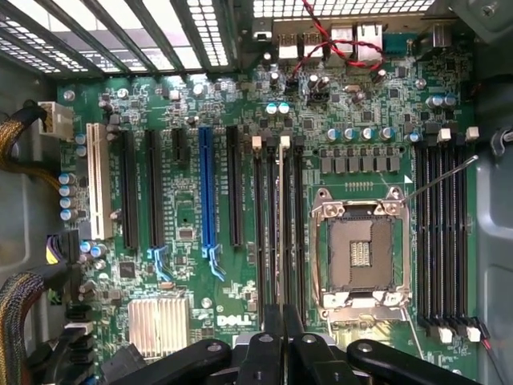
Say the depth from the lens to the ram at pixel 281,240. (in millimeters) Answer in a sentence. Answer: The ram at pixel 281,240 appears at a camera distance of 244 mm.
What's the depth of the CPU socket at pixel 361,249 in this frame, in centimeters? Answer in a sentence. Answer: The z-distance from the camera to the CPU socket at pixel 361,249 is 24.5 cm.
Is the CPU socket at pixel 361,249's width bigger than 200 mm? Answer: No
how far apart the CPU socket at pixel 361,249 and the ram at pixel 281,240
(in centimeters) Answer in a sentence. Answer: The CPU socket at pixel 361,249 and the ram at pixel 281,240 sit about 6.2 cm from each other.
